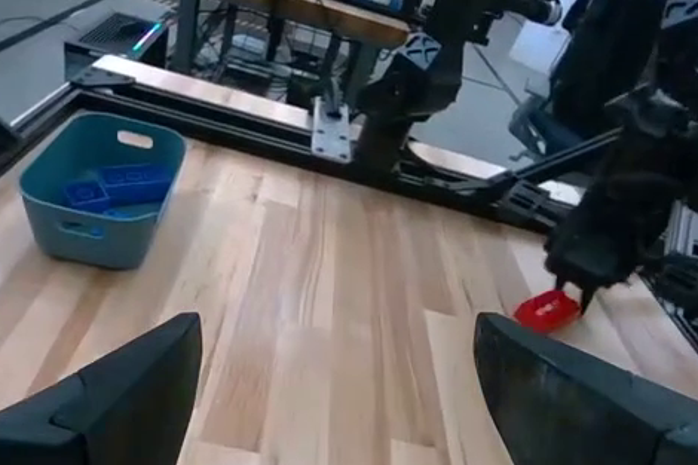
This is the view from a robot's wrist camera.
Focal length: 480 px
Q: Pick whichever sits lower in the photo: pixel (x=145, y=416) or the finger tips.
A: Pixel (x=145, y=416) is lower in the photo.
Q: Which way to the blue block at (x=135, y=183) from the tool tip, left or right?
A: Going by the photo, left.
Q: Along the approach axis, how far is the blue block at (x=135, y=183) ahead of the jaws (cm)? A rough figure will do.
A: Around 33 centimetres to go.
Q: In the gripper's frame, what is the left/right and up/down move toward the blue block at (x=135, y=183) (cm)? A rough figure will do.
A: It's 16 centimetres left and 3 centimetres down in the gripper's frame.
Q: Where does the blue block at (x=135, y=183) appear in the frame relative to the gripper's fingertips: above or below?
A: The blue block at (x=135, y=183) appears above the gripper's fingertips in the frame.
